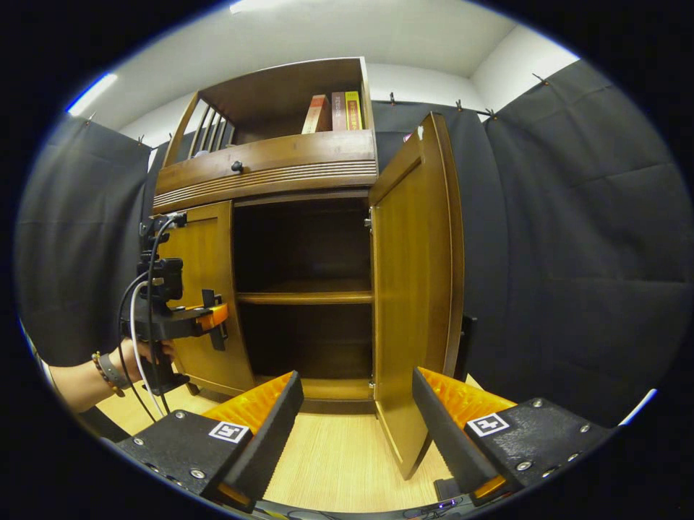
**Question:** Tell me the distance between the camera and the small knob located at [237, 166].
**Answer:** 42.2 centimeters

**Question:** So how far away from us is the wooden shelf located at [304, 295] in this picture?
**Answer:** 48.1 centimeters

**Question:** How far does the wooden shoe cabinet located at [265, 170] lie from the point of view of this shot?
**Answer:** 43.9 centimeters

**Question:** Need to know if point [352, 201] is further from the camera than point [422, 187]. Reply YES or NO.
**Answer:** YES

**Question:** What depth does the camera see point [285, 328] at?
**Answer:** 84.0 centimeters

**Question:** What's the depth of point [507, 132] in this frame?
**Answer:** 79.6 centimeters

